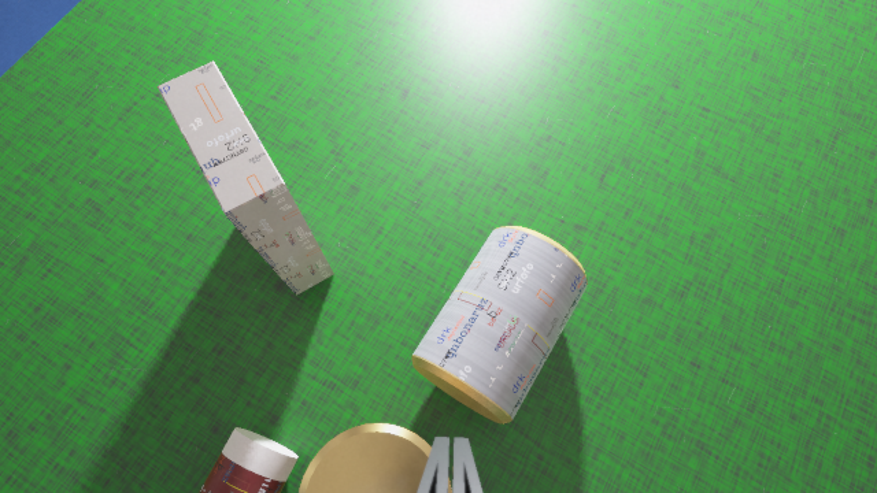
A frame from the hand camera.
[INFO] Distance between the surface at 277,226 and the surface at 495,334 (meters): 0.138
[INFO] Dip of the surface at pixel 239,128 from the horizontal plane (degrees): 0
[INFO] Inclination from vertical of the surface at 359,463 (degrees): 90
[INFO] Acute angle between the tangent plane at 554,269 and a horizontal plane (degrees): 18
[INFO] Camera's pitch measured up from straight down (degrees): 20
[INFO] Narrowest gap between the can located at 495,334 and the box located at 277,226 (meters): 0.086
